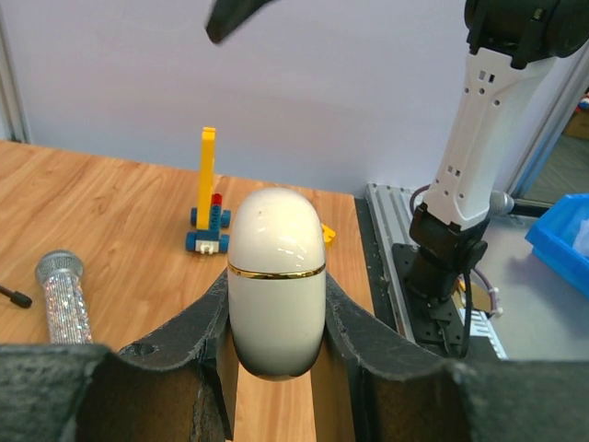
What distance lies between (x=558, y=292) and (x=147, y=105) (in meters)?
0.791

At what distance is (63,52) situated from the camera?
71.1cm

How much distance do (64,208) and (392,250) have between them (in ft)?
1.724

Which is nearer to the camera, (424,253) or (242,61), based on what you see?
(424,253)

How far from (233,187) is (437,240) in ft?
1.277

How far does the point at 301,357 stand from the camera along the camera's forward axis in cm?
8.4

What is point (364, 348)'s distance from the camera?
0.077 metres

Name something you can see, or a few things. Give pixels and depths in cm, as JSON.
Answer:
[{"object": "case", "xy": [277, 267], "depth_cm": 8.0}]

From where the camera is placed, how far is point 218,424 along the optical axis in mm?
75

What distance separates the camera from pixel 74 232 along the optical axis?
566mm

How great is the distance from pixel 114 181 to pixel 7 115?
291mm

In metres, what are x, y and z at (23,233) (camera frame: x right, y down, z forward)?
(-0.383, 0.018, 0.545)

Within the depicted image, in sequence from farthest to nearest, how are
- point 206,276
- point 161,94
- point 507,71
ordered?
point 161,94 > point 206,276 > point 507,71

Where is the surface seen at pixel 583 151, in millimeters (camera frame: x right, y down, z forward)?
(2760, -665, 3872)

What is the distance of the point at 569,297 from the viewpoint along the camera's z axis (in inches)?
25.03

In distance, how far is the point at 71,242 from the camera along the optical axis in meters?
0.548

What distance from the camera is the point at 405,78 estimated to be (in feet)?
2.382
